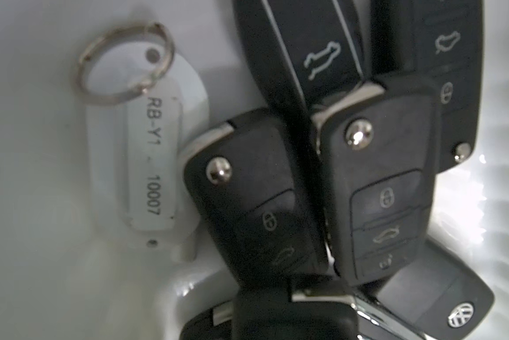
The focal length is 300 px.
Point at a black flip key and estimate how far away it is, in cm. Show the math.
Position in the image: (436, 294)
Endpoints: (406, 321), (459, 258)
Apparent size = sqrt((459 - 406)^2 + (321 - 258)^2) = 82 px
Real size ≈ 3.3 cm
Distance from the camera = focal length * real size / apparent size = 300 * 3.3 / 82 = 12.1 cm
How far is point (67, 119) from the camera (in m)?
0.087
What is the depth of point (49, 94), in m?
0.084
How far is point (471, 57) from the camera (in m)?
0.089
